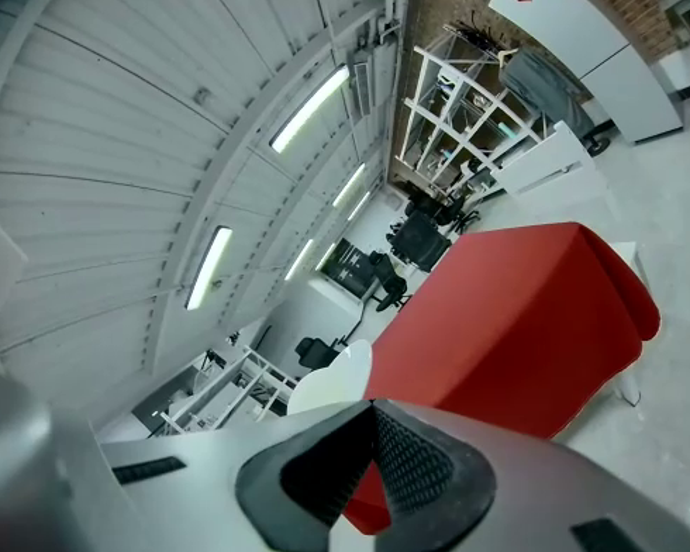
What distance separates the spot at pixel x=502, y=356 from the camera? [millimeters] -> 293 millimeters.
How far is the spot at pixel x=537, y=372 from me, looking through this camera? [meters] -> Looks like 0.292 meters.
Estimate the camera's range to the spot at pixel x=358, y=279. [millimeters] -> The spot at pixel x=358, y=279 sits about 6038 millimeters away.
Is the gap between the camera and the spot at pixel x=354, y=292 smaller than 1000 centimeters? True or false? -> True.
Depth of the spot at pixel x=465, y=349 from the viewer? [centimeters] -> It's 35.0 centimeters away.
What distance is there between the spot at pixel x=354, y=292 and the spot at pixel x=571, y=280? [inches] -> Roughly 232.0 inches.
